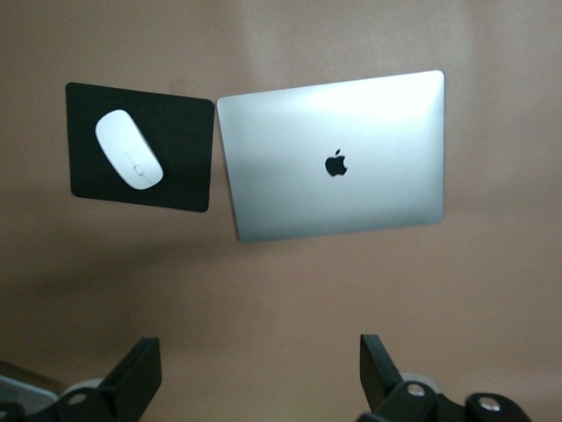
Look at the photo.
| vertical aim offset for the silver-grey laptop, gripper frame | up: 114 mm |
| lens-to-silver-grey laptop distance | 477 mm |
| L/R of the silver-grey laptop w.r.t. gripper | right |
